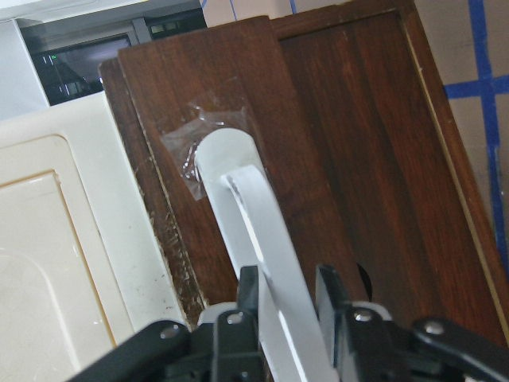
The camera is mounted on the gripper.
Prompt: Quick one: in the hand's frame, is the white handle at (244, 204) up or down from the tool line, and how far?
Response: up by 2.9 centimeters

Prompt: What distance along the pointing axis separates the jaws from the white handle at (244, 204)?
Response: around 1.5 centimeters

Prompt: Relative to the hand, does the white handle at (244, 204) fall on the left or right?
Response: left

